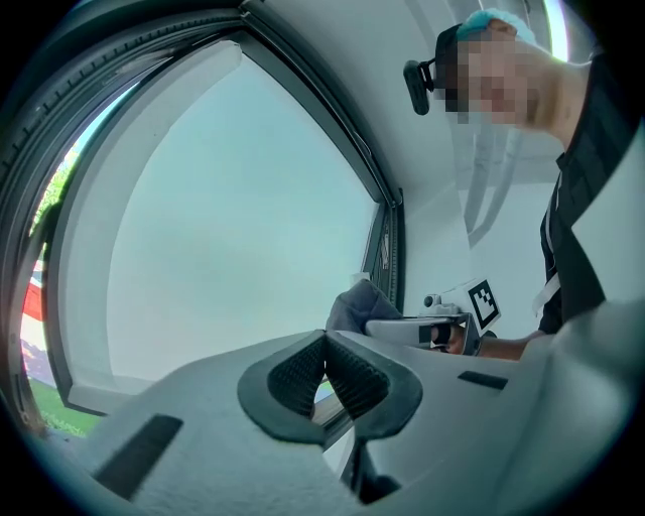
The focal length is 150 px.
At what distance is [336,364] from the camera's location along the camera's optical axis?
8.7cm

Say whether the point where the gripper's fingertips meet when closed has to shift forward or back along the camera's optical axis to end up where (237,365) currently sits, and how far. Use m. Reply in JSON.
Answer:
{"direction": "back", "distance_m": 0.051}

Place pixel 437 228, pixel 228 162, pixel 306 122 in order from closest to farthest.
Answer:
pixel 228 162 → pixel 306 122 → pixel 437 228

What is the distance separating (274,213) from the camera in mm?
311

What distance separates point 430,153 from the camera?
440 millimetres

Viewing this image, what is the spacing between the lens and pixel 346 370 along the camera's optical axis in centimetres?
7.8

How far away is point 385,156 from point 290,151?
1.350ft

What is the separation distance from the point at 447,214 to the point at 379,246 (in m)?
0.332

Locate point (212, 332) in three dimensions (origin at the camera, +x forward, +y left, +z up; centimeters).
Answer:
(22.8, 20.2, -13.9)

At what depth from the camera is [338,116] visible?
304mm

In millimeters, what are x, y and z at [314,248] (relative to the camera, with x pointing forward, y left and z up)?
(412, 18, 24)

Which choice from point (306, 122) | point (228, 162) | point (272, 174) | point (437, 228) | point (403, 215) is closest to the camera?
point (228, 162)

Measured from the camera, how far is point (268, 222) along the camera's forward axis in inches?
11.96

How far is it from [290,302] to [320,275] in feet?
0.399

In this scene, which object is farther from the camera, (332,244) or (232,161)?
(332,244)

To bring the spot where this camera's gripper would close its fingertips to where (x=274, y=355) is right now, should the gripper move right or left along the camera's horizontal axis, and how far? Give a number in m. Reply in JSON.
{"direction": "left", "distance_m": 0.033}

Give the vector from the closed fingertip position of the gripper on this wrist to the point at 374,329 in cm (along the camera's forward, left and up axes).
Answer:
(4.4, -5.0, -2.7)

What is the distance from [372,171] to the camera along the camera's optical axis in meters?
0.475

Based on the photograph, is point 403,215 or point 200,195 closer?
point 200,195

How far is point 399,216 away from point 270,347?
697 millimetres

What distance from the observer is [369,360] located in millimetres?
66

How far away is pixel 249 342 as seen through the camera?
284 mm

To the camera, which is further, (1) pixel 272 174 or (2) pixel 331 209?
(2) pixel 331 209

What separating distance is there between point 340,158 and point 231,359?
0.558 metres

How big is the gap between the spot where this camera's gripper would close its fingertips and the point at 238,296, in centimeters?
23.2

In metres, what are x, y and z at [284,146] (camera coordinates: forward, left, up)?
(0.304, 0.086, 0.258)
